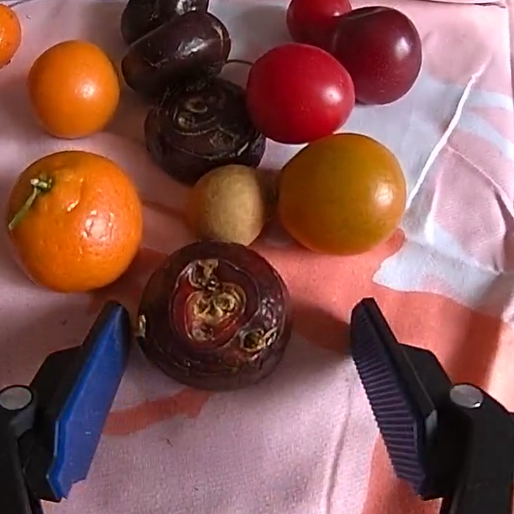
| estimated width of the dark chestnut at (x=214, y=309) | 3.9 centimeters |
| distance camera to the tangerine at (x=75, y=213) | 10.9 centimeters |
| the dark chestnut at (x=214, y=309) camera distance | 10.9 centimeters |
